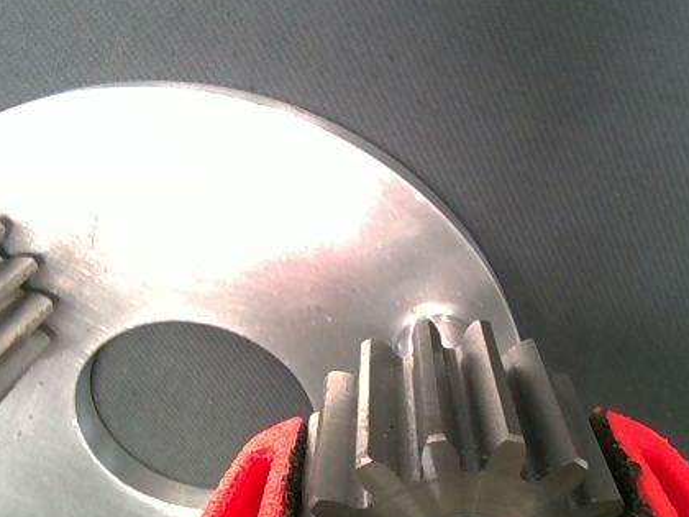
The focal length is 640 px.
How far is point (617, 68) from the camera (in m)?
0.10
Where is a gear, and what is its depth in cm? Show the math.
Position in the image: (463, 494)
Edge pixels: (305, 486), (617, 495)
Size in the image = sqrt((617 - 305)**2 + (495 - 486)**2) = 312 px
Physical size ~ 3.7 cm
Distance = focal length * physical size / size in the image = 640 * 3.7 / 312 = 7.6 cm
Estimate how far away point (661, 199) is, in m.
0.11
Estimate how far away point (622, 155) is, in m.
0.11
